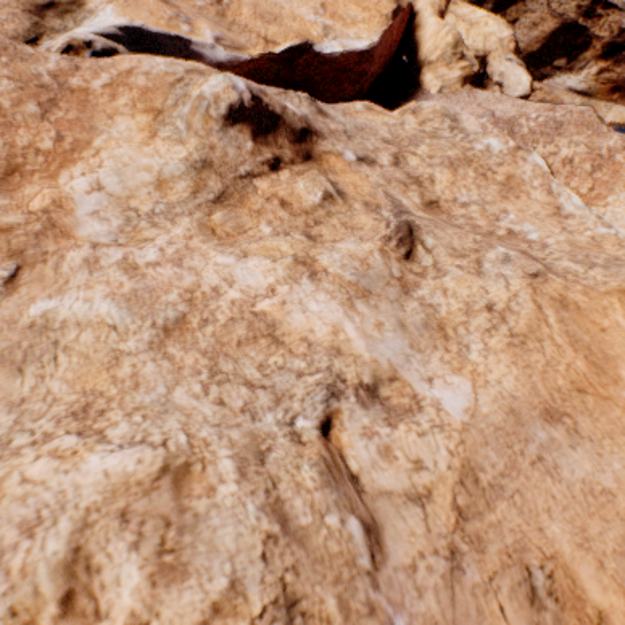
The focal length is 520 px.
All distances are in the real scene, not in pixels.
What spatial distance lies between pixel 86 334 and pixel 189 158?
8.50 m

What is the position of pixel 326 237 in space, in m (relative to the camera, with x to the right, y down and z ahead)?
(0.51, -2.91, 19.27)

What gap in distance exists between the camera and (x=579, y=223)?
2191cm

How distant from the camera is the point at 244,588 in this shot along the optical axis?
10.1m

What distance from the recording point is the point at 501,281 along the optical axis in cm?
1742

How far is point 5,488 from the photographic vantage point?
1060 centimetres

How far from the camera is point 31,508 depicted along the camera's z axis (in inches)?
404

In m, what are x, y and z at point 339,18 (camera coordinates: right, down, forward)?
(1.90, -21.19, 34.89)

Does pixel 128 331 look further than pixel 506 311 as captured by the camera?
No

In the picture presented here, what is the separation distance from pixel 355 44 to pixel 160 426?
29.7m

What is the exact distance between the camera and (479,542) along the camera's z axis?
13062mm

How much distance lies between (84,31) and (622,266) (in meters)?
24.6

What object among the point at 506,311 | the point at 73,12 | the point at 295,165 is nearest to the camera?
the point at 506,311

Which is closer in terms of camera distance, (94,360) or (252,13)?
(94,360)

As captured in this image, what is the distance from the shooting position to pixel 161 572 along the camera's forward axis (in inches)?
394

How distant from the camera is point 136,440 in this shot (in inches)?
454

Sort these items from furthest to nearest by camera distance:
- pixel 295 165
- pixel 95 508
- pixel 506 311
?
pixel 295 165
pixel 506 311
pixel 95 508

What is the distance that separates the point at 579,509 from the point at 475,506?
2.90 meters

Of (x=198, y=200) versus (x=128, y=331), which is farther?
(x=198, y=200)

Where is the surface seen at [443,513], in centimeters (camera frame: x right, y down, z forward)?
(317, 475, 1312)

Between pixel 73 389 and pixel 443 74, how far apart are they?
35220 millimetres

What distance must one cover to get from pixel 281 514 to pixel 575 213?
1869cm

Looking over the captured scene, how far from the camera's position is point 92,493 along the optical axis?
34.6 feet
